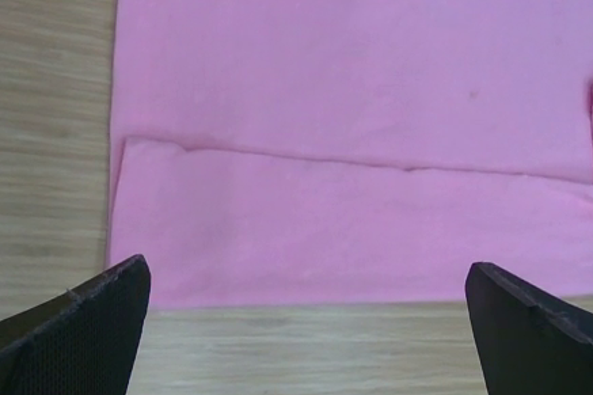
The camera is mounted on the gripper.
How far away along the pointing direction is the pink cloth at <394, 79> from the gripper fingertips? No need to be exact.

24 centimetres.

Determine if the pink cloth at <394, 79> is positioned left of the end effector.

No.

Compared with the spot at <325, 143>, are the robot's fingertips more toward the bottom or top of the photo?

Bottom.

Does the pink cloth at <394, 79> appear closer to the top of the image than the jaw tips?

Yes.

